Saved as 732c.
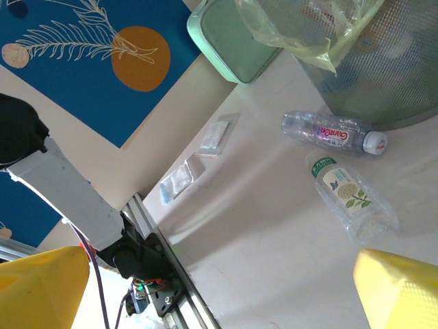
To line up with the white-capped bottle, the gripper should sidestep right.
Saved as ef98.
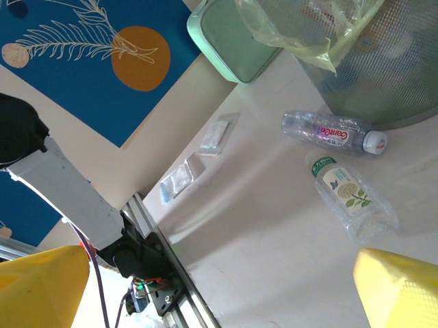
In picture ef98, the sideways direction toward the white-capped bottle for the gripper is right.
